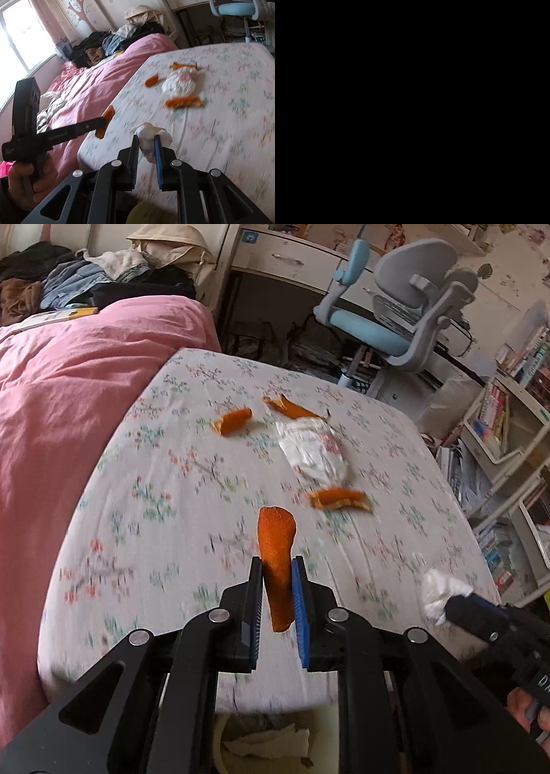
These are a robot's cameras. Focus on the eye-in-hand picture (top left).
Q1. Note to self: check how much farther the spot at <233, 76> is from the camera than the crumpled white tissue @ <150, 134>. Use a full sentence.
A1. In this image, the spot at <233, 76> is behind the crumpled white tissue @ <150, 134> by roughly 0.10 m.

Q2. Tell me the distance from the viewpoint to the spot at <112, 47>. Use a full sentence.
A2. The spot at <112, 47> has a depth from the camera of 0.99 m.

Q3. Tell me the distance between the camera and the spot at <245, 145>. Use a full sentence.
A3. From the lens, the spot at <245, 145> is about 0.13 m away.

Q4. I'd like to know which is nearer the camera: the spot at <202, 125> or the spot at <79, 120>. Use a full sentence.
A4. The nearer to the camera, of the spot at <202, 125> and the spot at <79, 120>, is the spot at <202, 125>.

